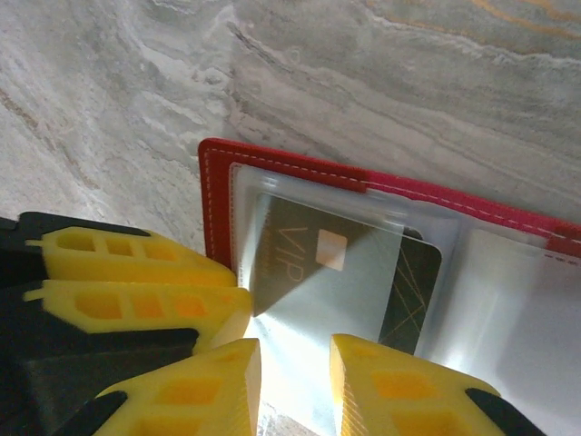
Q: is the pocketed credit card located at [408, 291] thinner than 100 mm across
Yes or no?
A: yes
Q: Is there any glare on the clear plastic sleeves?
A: yes, some bright glare
Q: Please tell me the depth of the pocketed credit card located at [408, 291] as seen from the camera. Use millimeters. Answer in a sentence.
A: Along the camera's viewing axis, the pocketed credit card located at [408, 291] is 95 mm out.
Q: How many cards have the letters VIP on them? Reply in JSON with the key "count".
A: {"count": 1}
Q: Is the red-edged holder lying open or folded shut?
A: lying open
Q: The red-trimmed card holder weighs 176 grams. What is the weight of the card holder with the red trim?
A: 176 grams
